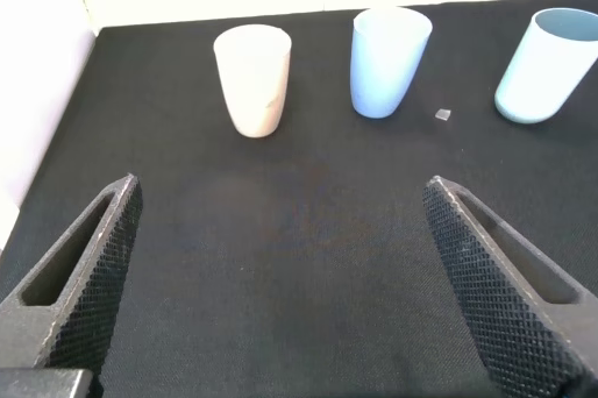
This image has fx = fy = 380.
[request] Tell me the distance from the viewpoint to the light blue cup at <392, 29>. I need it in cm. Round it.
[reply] 42 cm
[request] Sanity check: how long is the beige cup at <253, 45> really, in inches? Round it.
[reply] 5 in
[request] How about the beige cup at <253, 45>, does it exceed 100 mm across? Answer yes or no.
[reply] no
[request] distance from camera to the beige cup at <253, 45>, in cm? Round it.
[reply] 41 cm
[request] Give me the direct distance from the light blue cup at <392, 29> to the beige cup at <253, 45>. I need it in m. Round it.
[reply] 0.16 m
